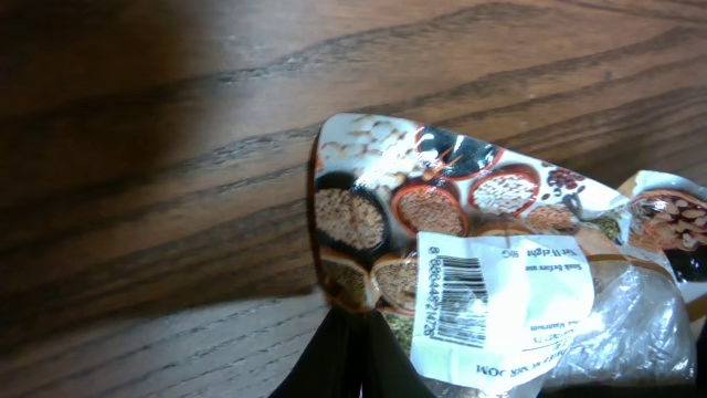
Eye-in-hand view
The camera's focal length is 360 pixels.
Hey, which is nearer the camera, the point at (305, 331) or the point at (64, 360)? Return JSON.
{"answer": "point at (64, 360)"}
